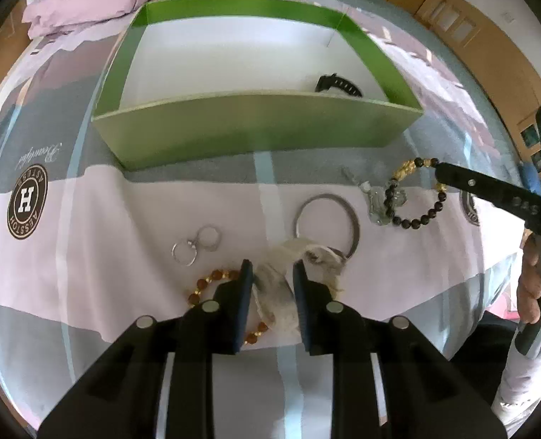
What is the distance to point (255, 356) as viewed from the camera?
14.0cm

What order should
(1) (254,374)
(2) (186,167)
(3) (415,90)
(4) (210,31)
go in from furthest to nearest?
(3) (415,90) > (4) (210,31) > (2) (186,167) > (1) (254,374)

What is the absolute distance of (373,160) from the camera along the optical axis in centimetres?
21.1

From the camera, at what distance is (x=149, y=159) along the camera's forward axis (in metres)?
0.15

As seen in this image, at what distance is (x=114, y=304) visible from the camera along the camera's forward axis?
122 millimetres

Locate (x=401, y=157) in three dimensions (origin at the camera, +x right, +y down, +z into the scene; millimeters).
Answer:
(158, -74, 224)

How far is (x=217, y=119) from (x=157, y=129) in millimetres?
40

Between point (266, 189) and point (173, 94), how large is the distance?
0.453ft

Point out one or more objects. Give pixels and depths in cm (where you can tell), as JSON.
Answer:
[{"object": "amber bead bracelet", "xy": [215, 276]}, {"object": "black watch", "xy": [338, 83], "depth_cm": 21.2}, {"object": "silver bangle", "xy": [327, 222]}, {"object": "pale jade bangle", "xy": [275, 290]}, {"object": "green box", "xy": [257, 123], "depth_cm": 14.1}, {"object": "pink pillow", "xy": [87, 6]}]

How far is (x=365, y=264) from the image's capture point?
0.18 metres

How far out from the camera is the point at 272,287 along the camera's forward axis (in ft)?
0.48

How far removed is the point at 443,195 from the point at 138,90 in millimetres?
318

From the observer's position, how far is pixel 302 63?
23.0cm

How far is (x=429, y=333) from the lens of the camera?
0.18 metres

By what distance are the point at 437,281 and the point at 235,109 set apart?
0.27 metres

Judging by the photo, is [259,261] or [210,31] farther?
[210,31]

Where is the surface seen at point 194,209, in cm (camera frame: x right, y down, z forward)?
(-5.8, -0.7, 15.9)

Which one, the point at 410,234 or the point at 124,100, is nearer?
the point at 124,100
